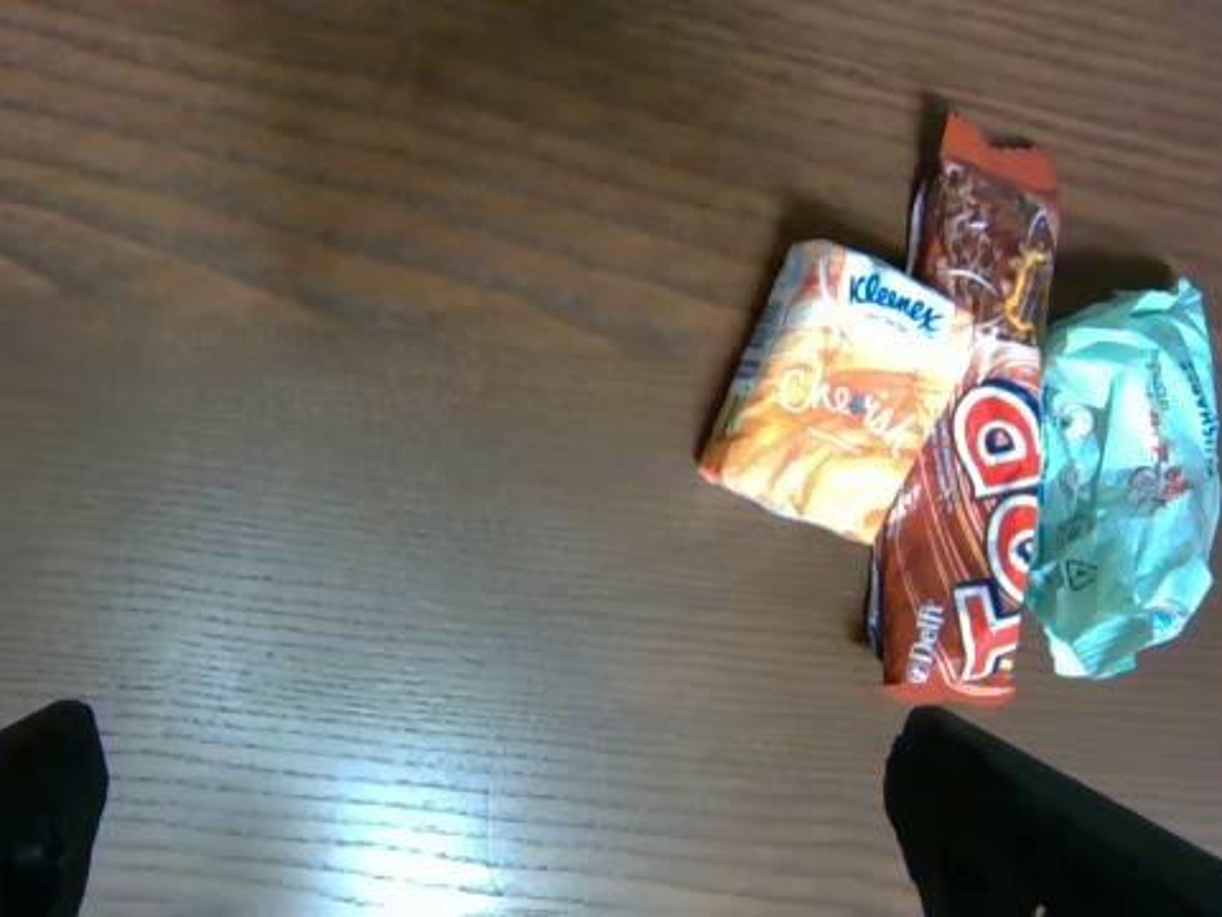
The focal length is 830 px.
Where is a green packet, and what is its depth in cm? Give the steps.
Pixel: (1129, 383)
Edges: (1116, 674), (1141, 293)
Apparent span = √((1141 - 1116)² + (674 - 293)²) = 382 px
Actual span ≈ 11.3 cm
Depth = focal length × actual span / apparent span = 830 × 11.3 / 382 = 24.6 cm
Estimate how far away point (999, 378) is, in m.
0.24
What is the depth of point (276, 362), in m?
0.24
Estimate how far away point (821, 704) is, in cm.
27.4
